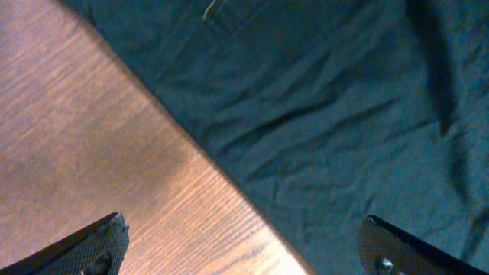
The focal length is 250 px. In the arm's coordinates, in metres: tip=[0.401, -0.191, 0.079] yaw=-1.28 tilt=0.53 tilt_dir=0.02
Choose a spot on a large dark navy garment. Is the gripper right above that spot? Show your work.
Large dark navy garment: pixel (325, 92)
Where the gripper would land: (223, 192)
Offset right in the picture ≈ 0.083 m
Offset up in the picture ≈ 0.079 m
Picture right, in the arm's axes = (cos(yaw), sin(yaw)) = (cos(-1.28), sin(-1.28)) = (0.287, -0.958)
Picture up, in the arm's axes = (-sin(yaw), cos(yaw)) = (0.958, 0.287)
Move = offset right × picture right + offset up × picture up = 0.083 × (0.287, -0.958) + 0.079 × (0.958, 0.287) = (0.100, -0.057) m
Target = tip + move = (0.401, -0.191) + (0.100, -0.057) = (0.501, -0.248) m
Length of the move = √(0.100² + (-0.057)²) = 0.115 m
Lined up (within 0.02 m)? 0.115 ≥ 0.02, so no
